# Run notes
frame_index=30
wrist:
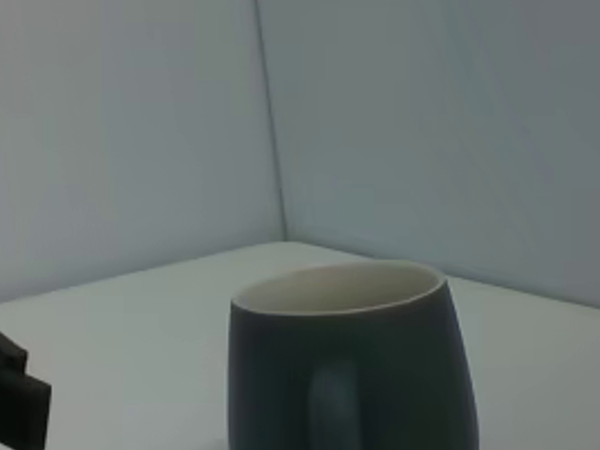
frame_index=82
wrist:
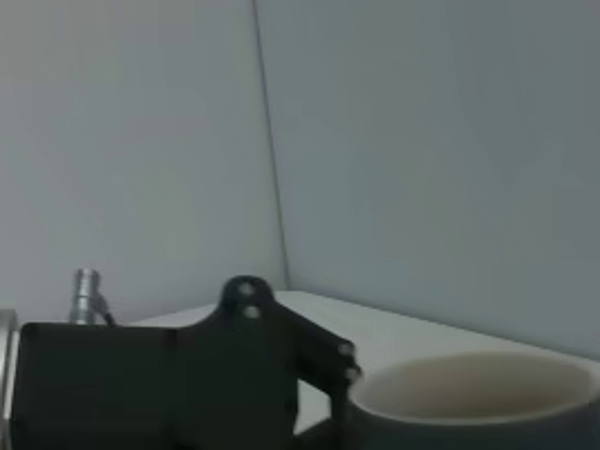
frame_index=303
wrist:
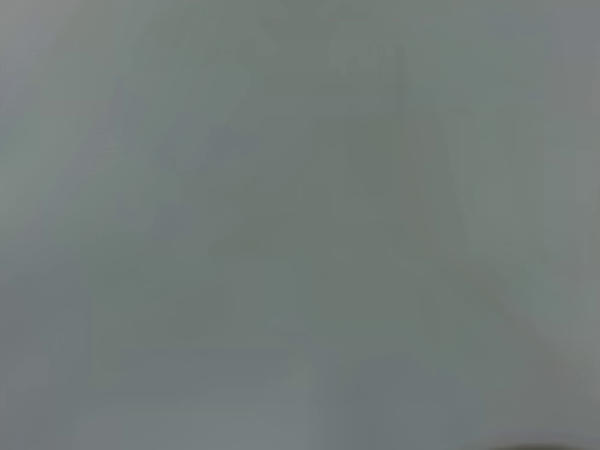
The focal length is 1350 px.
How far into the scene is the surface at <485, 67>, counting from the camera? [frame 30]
About 78.5 centimeters
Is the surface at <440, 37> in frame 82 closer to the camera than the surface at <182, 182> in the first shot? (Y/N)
Y
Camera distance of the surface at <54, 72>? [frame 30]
About 91.9 centimeters
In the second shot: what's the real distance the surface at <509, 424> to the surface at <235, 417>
About 9.5 centimeters
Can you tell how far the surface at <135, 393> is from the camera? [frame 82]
About 44.1 centimeters
